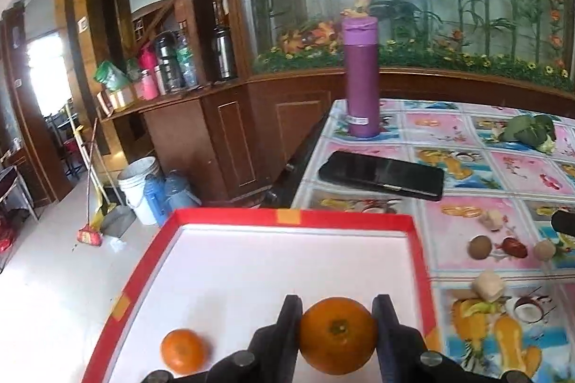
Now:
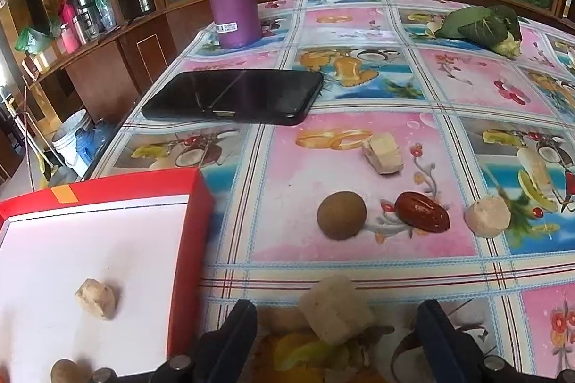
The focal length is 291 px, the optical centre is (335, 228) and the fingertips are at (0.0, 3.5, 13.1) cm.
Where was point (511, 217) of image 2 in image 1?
[555, 251]
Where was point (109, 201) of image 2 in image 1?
[329, 228]
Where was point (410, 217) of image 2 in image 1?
[510, 250]
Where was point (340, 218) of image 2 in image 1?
[483, 247]
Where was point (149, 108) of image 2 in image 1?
[323, 172]
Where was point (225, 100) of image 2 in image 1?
[389, 179]
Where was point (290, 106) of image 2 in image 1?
[435, 189]
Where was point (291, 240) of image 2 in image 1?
[456, 259]
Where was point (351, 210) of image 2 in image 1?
[487, 244]
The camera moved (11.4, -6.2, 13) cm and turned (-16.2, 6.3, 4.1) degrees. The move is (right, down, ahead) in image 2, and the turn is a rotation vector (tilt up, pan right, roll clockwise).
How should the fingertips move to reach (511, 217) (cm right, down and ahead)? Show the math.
Same point in image 1: (555, 251)
Lens distortion: too large to triangulate
Depth by eye ~ 15.8 cm
Right of the camera ~ 11.0 cm
Down from the camera ~ -0.7 cm
From the fingertips = (right, down, depth) - fingertips = (11.0, -0.7, 15.8) - (0.0, 3.5, 13.1) = (11.0, -4.2, 2.7) cm
Is that point where the fingertips would close? no
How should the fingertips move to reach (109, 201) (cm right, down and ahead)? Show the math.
Same point in image 1: (329, 228)
Lens distortion: too large to triangulate
Depth by eye ~ 15.3 cm
Right of the camera ~ -15.4 cm
Down from the camera ~ -1.9 cm
From the fingertips = (right, down, depth) - fingertips = (-15.4, -1.9, 15.3) - (0.0, 3.5, 13.1) = (-15.4, -5.4, 2.2) cm
Is that point where the fingertips would close? no
